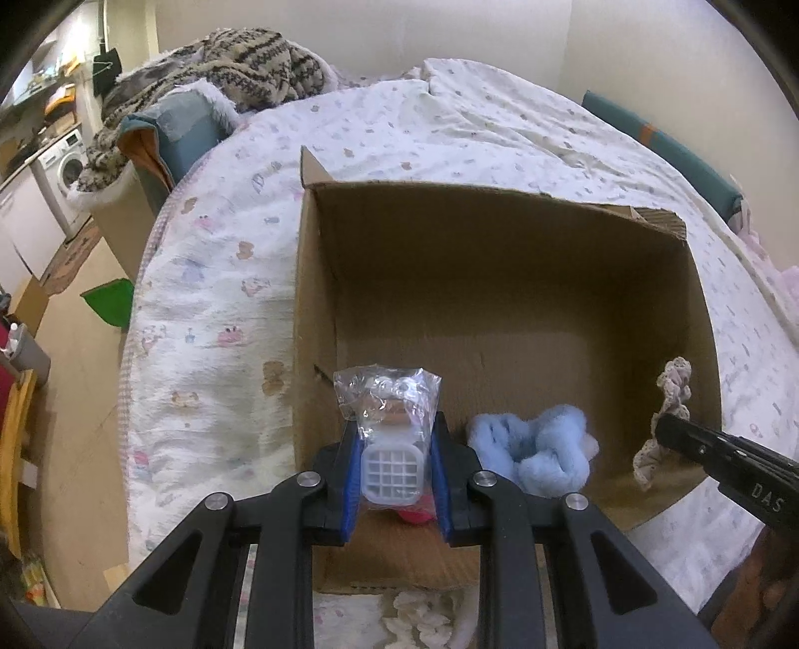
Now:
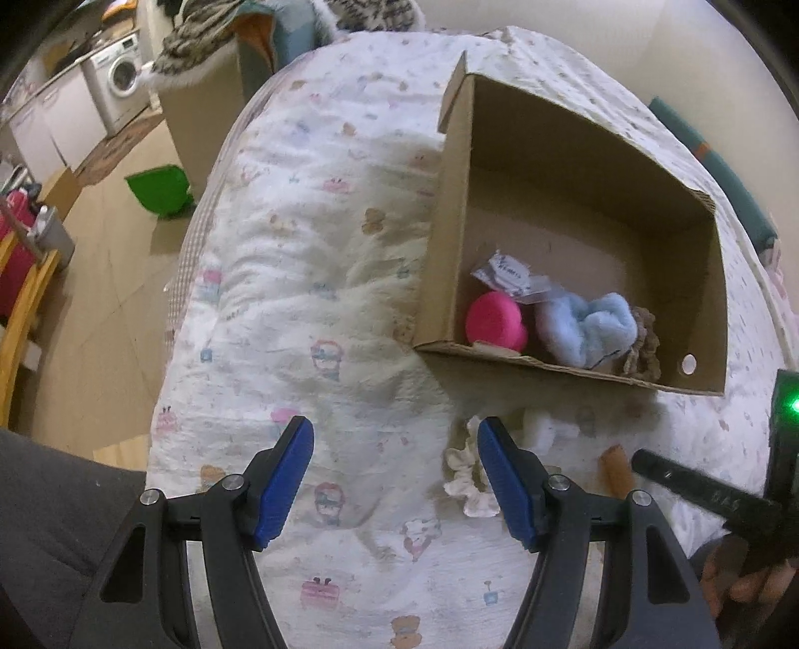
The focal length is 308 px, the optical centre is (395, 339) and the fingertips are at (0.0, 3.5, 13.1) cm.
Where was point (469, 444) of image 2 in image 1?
[402, 615]
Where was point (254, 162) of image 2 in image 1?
[151, 323]
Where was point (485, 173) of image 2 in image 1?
[372, 288]
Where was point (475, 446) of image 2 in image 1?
[408, 616]
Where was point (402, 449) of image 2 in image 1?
[339, 620]
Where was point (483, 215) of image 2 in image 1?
[380, 346]
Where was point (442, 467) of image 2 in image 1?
[382, 631]
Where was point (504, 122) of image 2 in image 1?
[375, 229]
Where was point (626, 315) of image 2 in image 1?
[572, 456]
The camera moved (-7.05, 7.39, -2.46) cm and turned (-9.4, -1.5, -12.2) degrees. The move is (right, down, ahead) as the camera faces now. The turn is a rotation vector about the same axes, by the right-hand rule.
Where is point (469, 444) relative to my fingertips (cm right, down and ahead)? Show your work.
In image 1: (402, 615)
Lens distortion: too large to triangulate
Estimated depth ≈ 17.6 cm
Right of the camera ≈ 4.5 cm
Down from the camera ≈ 6.4 cm
From the fingertips = (right, down, depth) - fingertips = (4.5, 6.4, 17.6) - (0.0, 3.5, 13.1) = (4.5, 2.9, 4.5) cm
If I closed now, would that point be between the fingertips? no
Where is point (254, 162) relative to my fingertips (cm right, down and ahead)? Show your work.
In image 1: (151, 323)
Lens distortion: too large to triangulate
Estimated depth ≈ 23.9 cm
Right of the camera ≈ -13.6 cm
Down from the camera ≈ -17.1 cm
From the fingertips = (right, down, depth) - fingertips = (-13.6, -17.1, 23.9) - (0.0, 3.5, 13.1) = (-13.6, -20.6, 10.8) cm
If I closed now, would that point be between the fingertips? no
